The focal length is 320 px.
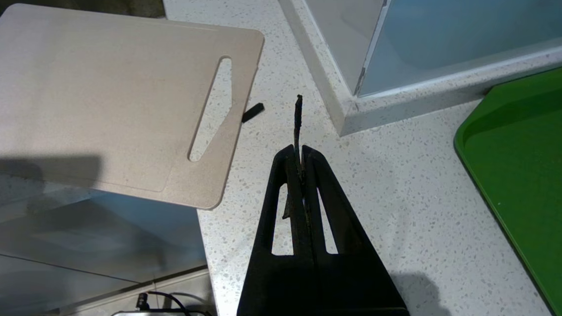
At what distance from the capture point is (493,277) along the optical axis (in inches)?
11.78

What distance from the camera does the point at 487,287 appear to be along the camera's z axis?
11.62 inches

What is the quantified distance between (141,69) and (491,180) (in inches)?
16.69

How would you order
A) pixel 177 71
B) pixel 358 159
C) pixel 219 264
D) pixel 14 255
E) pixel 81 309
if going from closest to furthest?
pixel 219 264 → pixel 358 159 → pixel 177 71 → pixel 14 255 → pixel 81 309

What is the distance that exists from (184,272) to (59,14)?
0.94 meters

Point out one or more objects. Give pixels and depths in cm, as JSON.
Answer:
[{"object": "cutting board", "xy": [89, 96], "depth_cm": 37.6}]

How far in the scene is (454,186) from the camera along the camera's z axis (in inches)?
13.34

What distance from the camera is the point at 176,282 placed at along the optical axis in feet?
3.71

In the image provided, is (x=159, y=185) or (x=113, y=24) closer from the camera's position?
(x=159, y=185)

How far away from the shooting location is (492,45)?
32.0 cm

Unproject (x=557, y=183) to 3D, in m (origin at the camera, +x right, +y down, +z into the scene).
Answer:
(0.290, 0.027, 0.341)

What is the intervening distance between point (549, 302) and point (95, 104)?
1.665ft

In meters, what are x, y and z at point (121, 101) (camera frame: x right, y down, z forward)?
(-0.191, -0.067, 0.373)

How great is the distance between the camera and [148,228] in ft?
1.76

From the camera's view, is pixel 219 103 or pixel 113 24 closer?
pixel 219 103

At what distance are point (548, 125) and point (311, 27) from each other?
29.5 centimetres

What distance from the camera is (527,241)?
31.1 centimetres

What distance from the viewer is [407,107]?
34.8 centimetres
